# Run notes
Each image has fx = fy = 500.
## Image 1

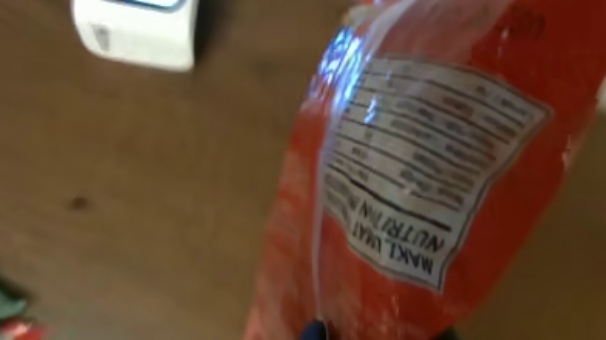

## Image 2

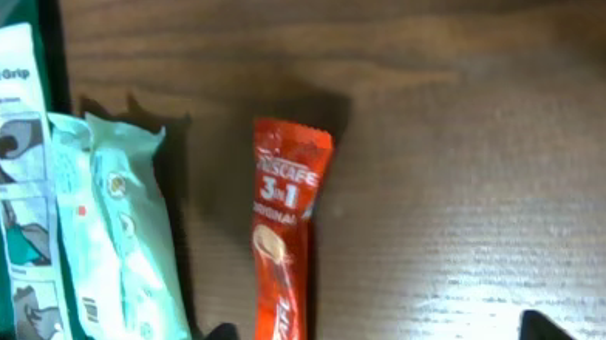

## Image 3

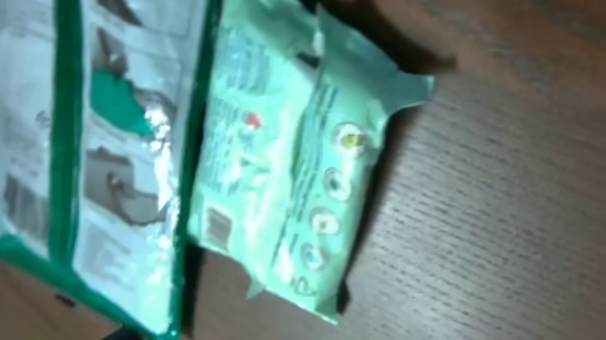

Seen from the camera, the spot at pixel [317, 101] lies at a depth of 0.166 m.
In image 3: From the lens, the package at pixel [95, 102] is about 0.234 m away.
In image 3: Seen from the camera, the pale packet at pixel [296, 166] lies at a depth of 0.188 m.
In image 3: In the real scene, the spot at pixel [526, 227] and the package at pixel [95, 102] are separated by 0.189 m, point to point.
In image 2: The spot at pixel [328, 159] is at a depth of 0.212 m.
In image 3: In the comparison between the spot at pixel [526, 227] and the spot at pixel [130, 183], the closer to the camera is the spot at pixel [526, 227].
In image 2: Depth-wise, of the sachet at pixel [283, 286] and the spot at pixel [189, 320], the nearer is the sachet at pixel [283, 286].
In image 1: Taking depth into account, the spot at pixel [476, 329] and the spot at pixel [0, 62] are 0.474 m apart.
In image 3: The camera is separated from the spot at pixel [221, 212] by 0.215 m.
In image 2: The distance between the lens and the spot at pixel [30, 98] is 0.296 m.
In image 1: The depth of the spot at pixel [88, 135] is 0.444 m.
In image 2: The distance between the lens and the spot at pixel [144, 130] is 0.271 m.
